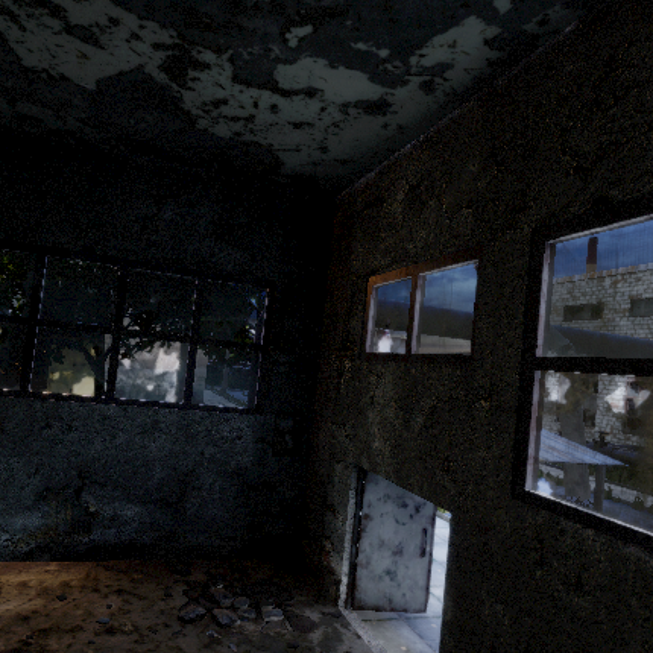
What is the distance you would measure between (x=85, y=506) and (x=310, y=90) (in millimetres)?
7137

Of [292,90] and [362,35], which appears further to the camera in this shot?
[292,90]

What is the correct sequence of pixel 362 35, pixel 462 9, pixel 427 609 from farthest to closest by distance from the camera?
pixel 427 609
pixel 362 35
pixel 462 9

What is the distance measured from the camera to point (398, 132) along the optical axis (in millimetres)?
6890

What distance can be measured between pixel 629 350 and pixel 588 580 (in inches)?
451

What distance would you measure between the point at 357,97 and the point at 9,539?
8.27 m

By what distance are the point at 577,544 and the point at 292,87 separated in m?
5.49

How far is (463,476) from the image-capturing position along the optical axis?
17.0 ft

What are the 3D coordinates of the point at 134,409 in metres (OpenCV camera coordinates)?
(-3.32, 1.43, 7.95)

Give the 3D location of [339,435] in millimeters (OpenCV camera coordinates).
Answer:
(161, 1818, 8066)

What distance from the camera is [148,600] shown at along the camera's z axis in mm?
6654

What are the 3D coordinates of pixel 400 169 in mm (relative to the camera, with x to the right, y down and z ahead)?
(1020, -2281, 7334)

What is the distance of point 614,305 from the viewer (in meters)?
31.0

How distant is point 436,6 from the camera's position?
14.9 ft

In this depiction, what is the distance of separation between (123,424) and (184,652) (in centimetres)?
364

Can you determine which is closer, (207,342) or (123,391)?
(207,342)

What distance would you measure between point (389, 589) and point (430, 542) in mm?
951

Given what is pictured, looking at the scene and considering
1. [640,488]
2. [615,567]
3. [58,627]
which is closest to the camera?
[615,567]

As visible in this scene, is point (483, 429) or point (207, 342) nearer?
point (483, 429)

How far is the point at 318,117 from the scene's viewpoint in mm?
6592

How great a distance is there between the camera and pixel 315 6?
459cm

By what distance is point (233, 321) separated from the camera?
14.2 meters

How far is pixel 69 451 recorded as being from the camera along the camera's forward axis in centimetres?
753
